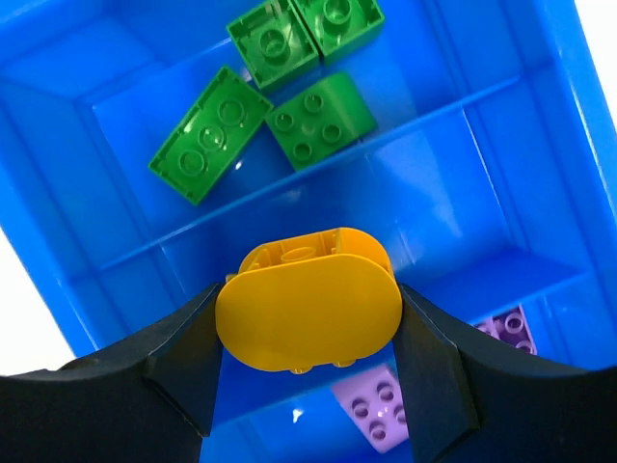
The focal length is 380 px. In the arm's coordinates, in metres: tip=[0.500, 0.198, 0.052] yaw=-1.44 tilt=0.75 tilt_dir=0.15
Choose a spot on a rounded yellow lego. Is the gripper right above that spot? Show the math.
Rounded yellow lego: at (308, 319)
Going straight down, the gripper lands at: (308, 291)
Offset right in the picture ≈ 0.001 m
Offset up in the picture ≈ -0.001 m
Picture right, in the arm's axes = (cos(yaw), sin(yaw)) = (cos(-1.44), sin(-1.44)) = (0.130, -0.991)
Picture up, in the arm's axes = (-sin(yaw), cos(yaw)) = (0.991, 0.130)
Move = offset right × picture right + offset up × picture up = 0.001 × (0.130, -0.991) + (-0.001) × (0.991, 0.130) = (-0.001, -0.001) m
Goal = tip + move = (0.500, 0.198) + (-0.001, -0.001) = (0.499, 0.197) m
Distance to move = √((-0.001)² + (-0.001)²) = 0.001 m
Lined up (within 0.02 m)? 0.001 < 0.02, so yes
